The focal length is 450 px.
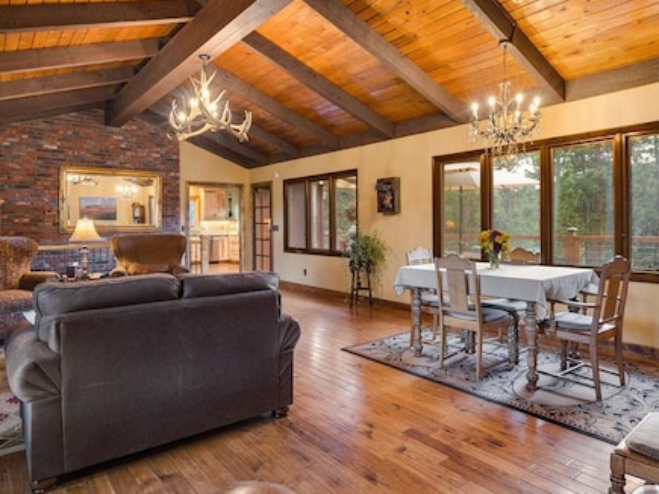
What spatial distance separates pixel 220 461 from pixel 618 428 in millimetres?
2270

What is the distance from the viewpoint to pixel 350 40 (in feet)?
15.6

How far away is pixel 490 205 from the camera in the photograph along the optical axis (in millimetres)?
5306

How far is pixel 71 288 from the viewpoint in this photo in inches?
84.8

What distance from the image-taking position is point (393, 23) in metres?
4.32

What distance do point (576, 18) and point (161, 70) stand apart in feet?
13.6

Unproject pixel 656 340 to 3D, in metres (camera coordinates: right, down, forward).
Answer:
(2.92, 0.83, 4.07)

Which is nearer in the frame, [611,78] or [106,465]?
[106,465]

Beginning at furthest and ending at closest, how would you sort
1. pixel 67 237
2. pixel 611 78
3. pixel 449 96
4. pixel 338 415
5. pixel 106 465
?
pixel 67 237 > pixel 449 96 > pixel 611 78 > pixel 338 415 > pixel 106 465

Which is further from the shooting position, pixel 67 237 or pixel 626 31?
pixel 67 237

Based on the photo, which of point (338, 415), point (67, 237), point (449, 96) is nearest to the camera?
point (338, 415)

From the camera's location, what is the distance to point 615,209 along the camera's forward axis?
428cm

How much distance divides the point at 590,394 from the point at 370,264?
12.6 ft

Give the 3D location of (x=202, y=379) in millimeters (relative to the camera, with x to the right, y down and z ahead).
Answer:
(-684, 710, 2443)

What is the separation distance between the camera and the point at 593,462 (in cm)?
231

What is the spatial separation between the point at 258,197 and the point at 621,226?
676 cm

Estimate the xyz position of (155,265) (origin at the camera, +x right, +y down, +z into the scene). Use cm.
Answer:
(-233, 25, 604)

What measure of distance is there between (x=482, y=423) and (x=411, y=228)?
3758 millimetres

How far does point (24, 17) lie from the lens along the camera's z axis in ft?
11.4

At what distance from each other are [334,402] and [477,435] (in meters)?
0.95

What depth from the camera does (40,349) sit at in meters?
2.07

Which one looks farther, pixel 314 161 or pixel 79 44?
pixel 314 161

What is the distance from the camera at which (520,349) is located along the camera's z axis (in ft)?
14.2
